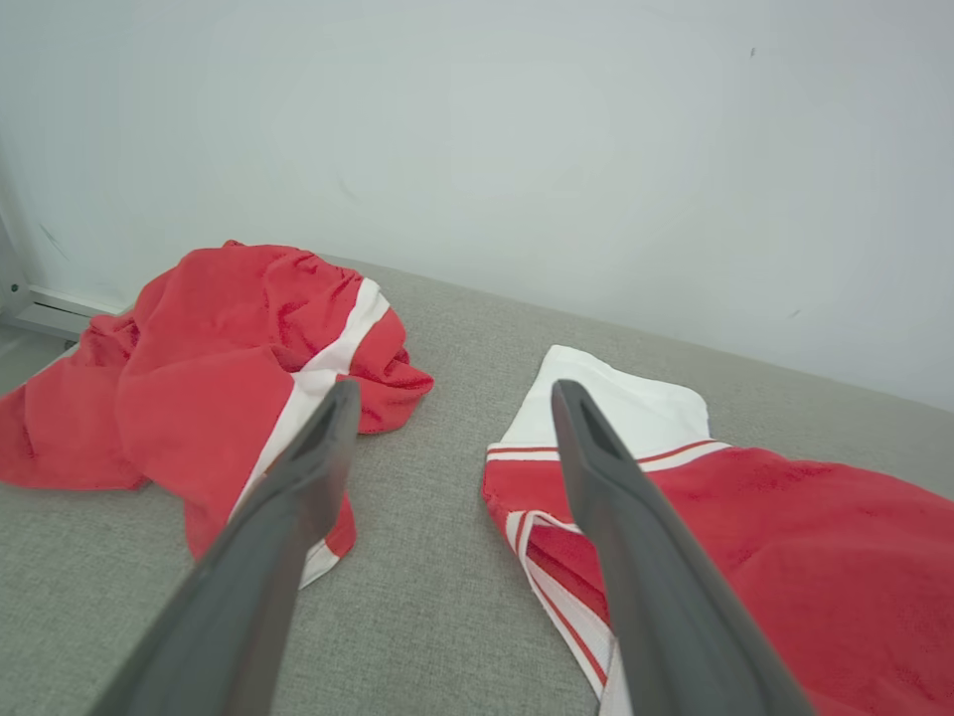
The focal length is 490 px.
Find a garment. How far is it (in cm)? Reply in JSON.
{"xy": [188, 389], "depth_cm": 22.2}
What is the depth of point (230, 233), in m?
0.621
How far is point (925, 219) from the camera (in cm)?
47.6
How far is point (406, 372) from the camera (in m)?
0.281
